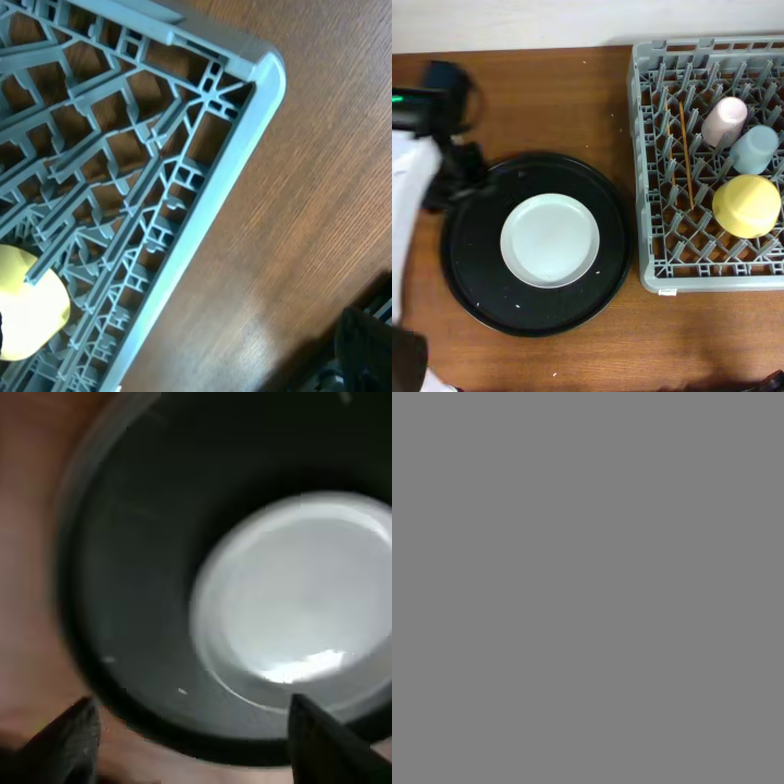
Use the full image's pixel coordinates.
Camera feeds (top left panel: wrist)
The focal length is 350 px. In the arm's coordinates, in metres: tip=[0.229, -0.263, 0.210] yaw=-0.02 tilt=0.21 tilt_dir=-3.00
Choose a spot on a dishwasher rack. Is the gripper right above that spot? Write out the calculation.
Dishwasher rack: at (235, 163)
Where the gripper would land: (223, 123)
Error right in the picture ≈ 0.012 m
Error up in the picture ≈ -0.028 m
Picture right, in the arm's axes = (cos(yaw), sin(yaw)) = (cos(-0.02), sin(-0.02)) = (1.000, -0.020)
Picture up, in the arm's axes = (-sin(yaw), cos(yaw)) = (0.020, 1.000)
Move = error right × picture right + error up × picture up = 0.012 × (1.000, -0.020) + (-0.028) × (0.020, 1.000) = (0.011, -0.028) m
Goal = tip + move = (0.229, -0.263) + (0.011, -0.028) = (0.240, -0.291) m
Distance to move = √(0.011² + (-0.028)²) = 0.030 m
Lined up (within 0.02 m)? 0.030 ≥ 0.02, so no
